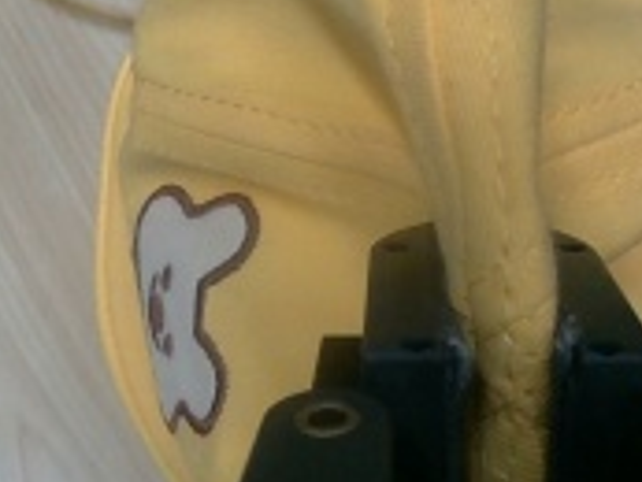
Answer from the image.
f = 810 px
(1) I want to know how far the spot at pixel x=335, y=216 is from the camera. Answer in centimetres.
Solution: ~12.9 centimetres.
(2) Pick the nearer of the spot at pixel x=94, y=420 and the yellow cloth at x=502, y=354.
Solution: The yellow cloth at x=502, y=354.
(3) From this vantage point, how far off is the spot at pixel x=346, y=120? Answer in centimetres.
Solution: ~12.0 centimetres.
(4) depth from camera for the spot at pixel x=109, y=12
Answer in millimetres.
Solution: ~344 millimetres.
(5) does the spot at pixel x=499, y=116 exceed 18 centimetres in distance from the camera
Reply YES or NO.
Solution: NO.
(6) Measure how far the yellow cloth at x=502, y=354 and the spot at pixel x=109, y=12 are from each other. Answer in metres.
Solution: ~0.299 metres.
